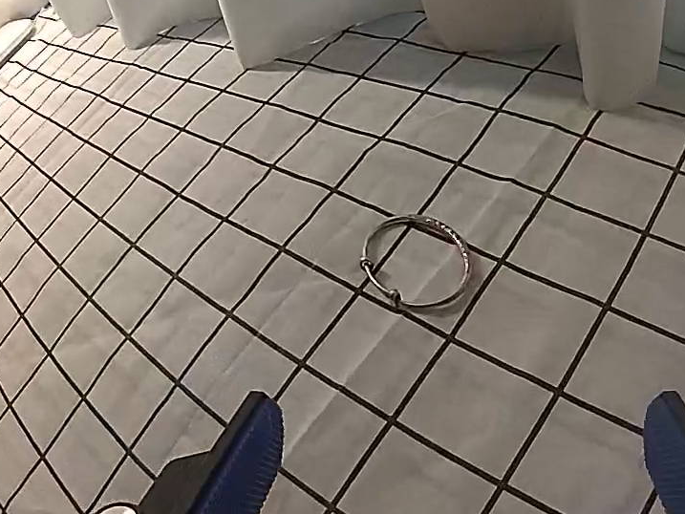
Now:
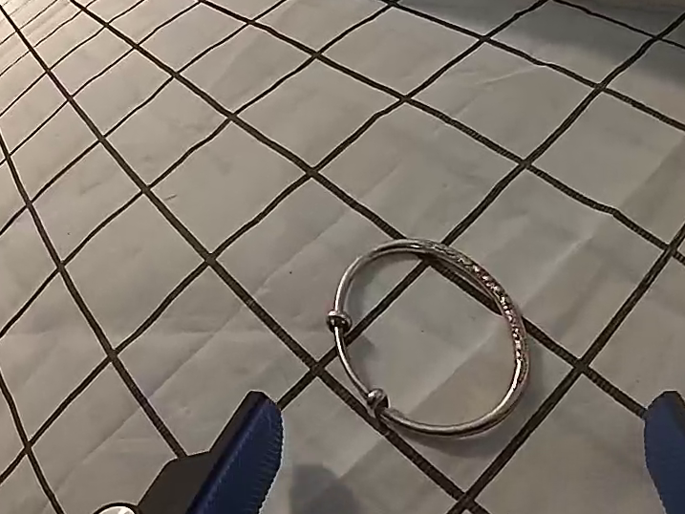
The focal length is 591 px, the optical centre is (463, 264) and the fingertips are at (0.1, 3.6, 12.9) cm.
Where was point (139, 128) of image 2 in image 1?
[206, 183]
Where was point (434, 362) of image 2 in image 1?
[422, 274]
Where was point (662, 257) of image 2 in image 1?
[541, 199]
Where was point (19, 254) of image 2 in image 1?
[140, 276]
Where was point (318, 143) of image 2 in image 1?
[333, 173]
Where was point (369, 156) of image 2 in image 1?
[366, 175]
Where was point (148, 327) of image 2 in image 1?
[250, 293]
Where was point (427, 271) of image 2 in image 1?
[411, 230]
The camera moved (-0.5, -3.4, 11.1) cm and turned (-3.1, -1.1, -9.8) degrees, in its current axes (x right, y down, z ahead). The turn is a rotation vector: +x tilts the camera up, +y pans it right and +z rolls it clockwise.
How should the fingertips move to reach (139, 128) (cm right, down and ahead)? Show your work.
Same point in image 1: (206, 183)
Lens distortion: too large to triangulate
Estimated depth ≈ 19.2 cm
Right of the camera ≈ -12.1 cm
Down from the camera ≈ -5.1 cm
From the fingertips = (right, down, depth) - fingertips = (-12.1, -5.1, 19.2) - (0.1, 3.6, 12.9) = (-12.2, -8.7, 6.3) cm
Between the fingers? no
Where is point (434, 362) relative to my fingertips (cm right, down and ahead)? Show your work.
Same point in image 1: (422, 274)
Lens distortion: small
Corrected for the turn = (422, 274) rotated by (3.1, 1.1, 9.8) degrees = (435, 236)
Shift in y = 236 - 362 = -126 px
Pixels from centre = 236 - 264 = -28 px
Depth = (focal length × move down - pixels from centre × move ahead) / shift = (591 × (-3.4) - (-28) × 11.1) / (-126) = (-2009.4 - (-310.8)) / (-126) = -1698.6 / (-126) = 13.5 cm
Right of the camera = (x - centre x) × depth / focal length = (434 - 463) × 13.5 / 591 = -0.7 cm
Down from the camera = (y - centre y) × depth / focal length = (362 - 264) × 13.5 / 591 = 2.2 cm
From the fingertips = (right, down, depth) - fingertips = (-0.7, 2.2, 13.5) - (0.1, 3.6, 12.9) = (-0.8, -1.4, 0.6) cm
Between the fingers? maybe
